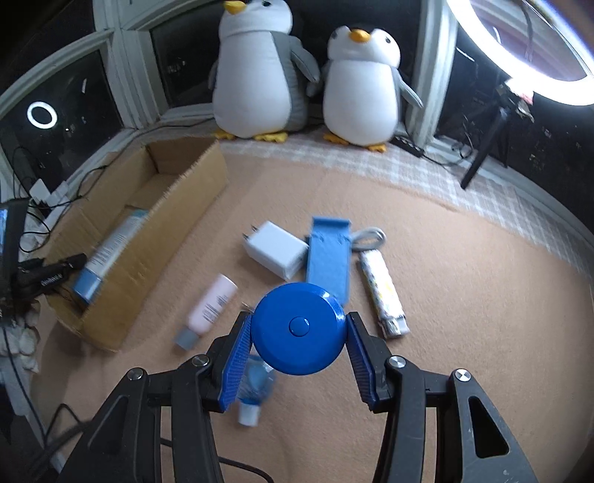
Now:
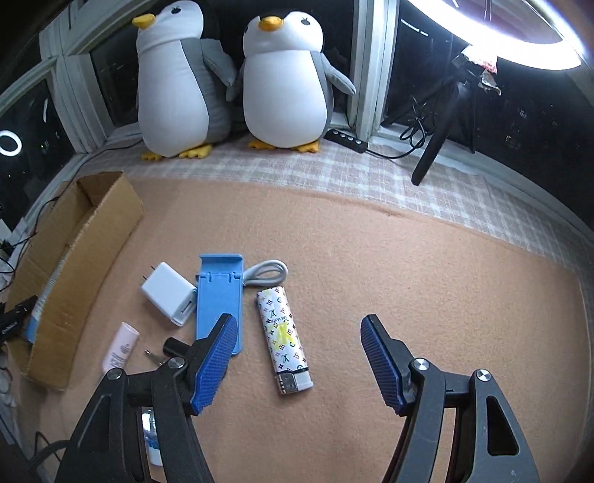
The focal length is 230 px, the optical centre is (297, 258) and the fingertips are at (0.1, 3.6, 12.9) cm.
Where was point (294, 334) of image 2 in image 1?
[394, 289]
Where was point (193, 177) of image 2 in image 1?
[275, 157]
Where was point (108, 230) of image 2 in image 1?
[201, 188]
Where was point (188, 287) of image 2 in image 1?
[300, 244]
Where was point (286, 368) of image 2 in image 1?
[390, 315]
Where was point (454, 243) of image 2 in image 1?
[495, 237]
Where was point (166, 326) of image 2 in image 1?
[266, 281]
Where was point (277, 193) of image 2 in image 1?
[359, 180]
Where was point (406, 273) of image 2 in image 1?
[463, 253]
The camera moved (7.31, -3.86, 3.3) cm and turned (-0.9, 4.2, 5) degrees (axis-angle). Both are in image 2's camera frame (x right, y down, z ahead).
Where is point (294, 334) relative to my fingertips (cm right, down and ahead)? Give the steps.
Match in image 1: (394, 289)
Lens distortion: too large to triangulate
Estimated depth ≈ 15.9 cm
Right of the camera ≈ -0.2 cm
Down from the camera ≈ 5.5 cm
Offset = (right, down, depth) − fingertips = (-0.2, 5.5, 15.9) − (0.1, 3.6, 12.9) = (-0.3, 1.9, 3.0) cm
Between the fingers? no
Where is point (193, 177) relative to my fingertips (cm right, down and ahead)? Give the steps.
Match in image 1: (275, 157)
Lens distortion: too large to triangulate
Estimated depth ≈ 27.8 cm
Right of the camera ≈ -14.3 cm
Down from the camera ≈ -11.0 cm
Offset = (right, down, depth) − fingertips = (-14.3, -11.0, 27.8) − (0.1, 3.6, 12.9) = (-14.4, -14.6, 14.9) cm
Between the fingers? no
